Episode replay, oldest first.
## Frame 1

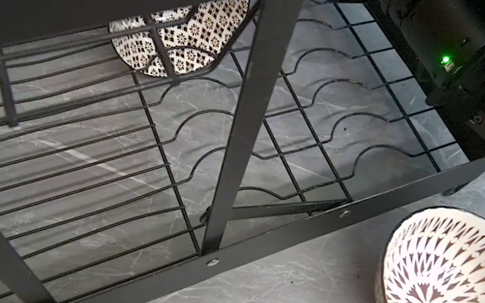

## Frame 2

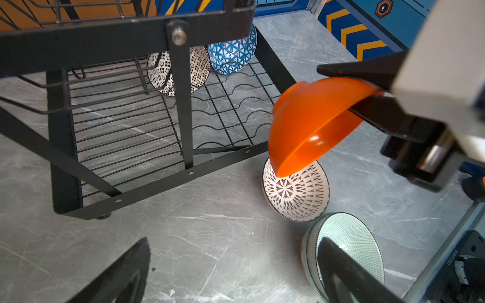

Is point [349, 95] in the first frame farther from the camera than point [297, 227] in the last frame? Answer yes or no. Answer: yes
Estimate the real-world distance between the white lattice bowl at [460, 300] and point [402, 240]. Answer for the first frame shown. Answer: 6.7 cm
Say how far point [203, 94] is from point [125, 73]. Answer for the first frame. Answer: 7.1 cm
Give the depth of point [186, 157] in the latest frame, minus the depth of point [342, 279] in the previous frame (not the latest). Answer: -11.0 cm
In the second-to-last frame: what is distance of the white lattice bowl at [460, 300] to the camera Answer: 31.3 cm
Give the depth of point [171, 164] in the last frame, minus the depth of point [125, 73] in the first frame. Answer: -7.9 cm
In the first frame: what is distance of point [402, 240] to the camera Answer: 30.5 cm
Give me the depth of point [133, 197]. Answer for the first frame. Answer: 32.5 cm
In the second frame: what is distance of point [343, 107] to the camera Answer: 12.4 cm
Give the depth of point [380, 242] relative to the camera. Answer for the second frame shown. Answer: 33.8 cm
